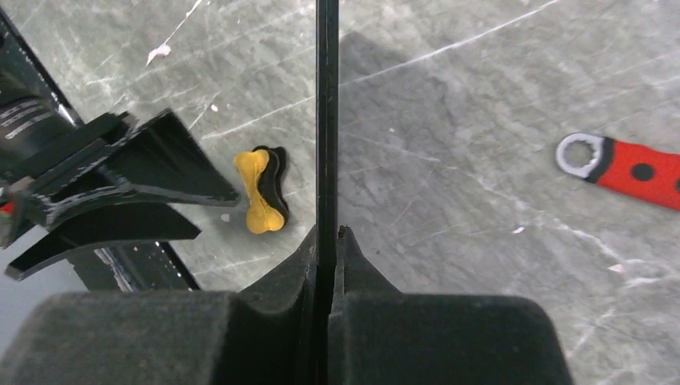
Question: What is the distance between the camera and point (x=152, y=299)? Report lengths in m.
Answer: 0.033 m

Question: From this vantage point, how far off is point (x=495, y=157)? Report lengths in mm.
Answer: 274 mm

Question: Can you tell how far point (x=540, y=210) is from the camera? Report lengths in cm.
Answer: 27.0 cm

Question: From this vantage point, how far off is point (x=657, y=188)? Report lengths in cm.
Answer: 23.7 cm

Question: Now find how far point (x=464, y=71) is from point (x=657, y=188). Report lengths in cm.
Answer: 15.6 cm

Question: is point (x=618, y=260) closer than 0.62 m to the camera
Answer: yes

